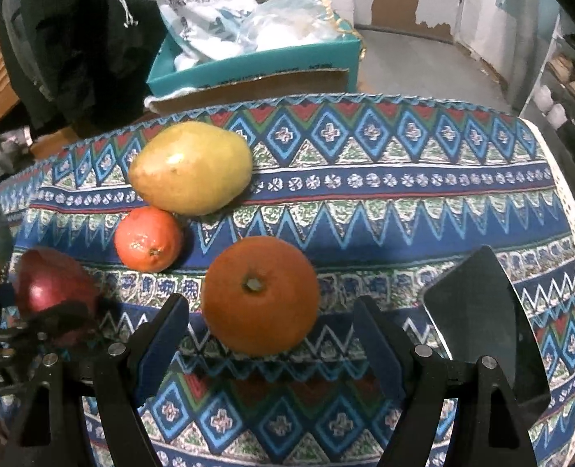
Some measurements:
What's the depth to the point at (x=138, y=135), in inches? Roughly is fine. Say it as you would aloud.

eight inches

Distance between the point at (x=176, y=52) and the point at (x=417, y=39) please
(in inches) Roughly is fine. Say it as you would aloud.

fifty-six inches

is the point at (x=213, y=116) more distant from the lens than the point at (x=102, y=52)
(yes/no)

no

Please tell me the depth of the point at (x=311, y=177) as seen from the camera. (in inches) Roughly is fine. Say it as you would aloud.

seven inches

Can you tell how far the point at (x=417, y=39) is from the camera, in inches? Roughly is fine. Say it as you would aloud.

forty inches

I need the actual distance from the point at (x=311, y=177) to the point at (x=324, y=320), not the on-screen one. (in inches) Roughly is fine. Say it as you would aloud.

four inches

